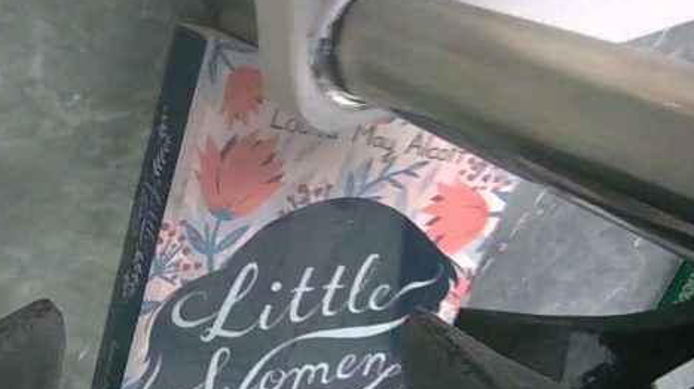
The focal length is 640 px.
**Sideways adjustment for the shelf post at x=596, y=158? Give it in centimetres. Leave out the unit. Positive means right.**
5

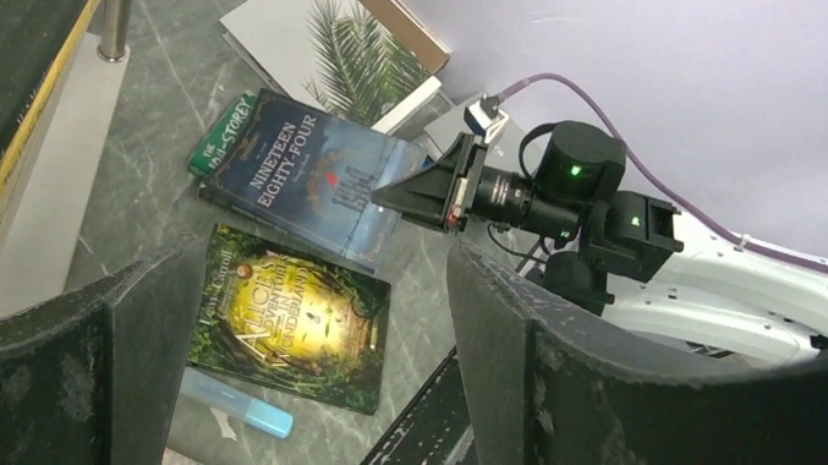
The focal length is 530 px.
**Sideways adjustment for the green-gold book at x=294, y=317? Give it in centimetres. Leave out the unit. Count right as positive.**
-5

